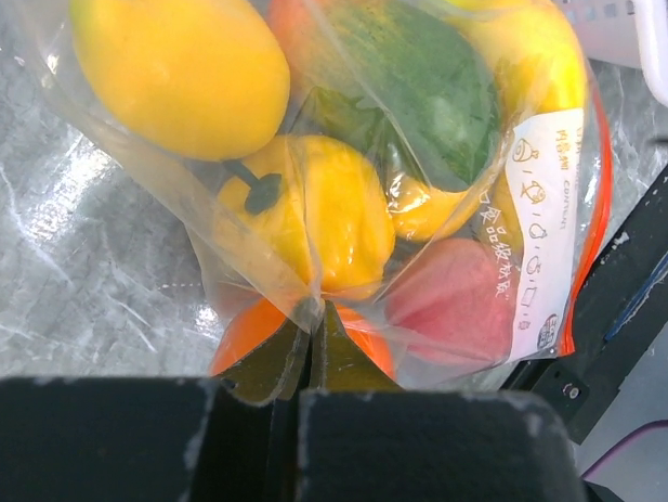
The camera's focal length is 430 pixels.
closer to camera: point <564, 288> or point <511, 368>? point <564, 288>
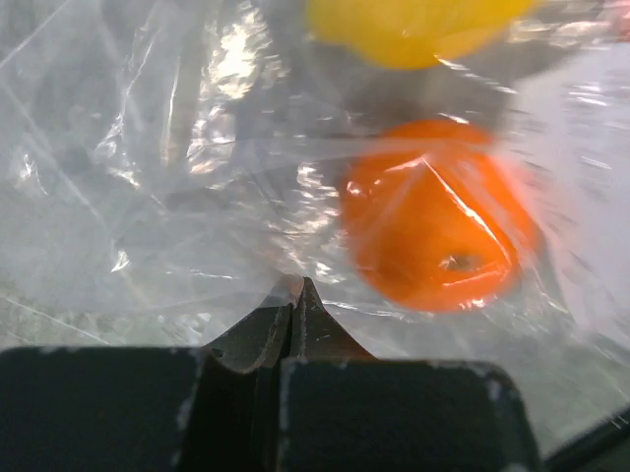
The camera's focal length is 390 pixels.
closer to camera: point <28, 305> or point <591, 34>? point <591, 34>
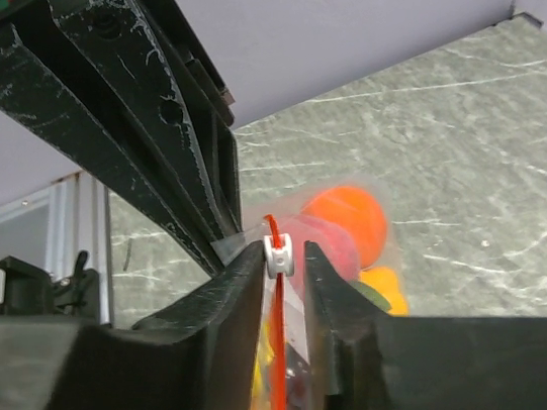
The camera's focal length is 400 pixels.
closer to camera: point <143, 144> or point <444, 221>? point <143, 144>
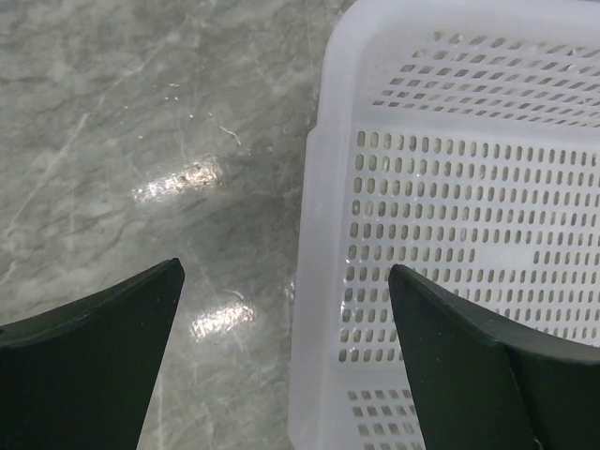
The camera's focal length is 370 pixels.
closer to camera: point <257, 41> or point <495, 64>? point <495, 64>
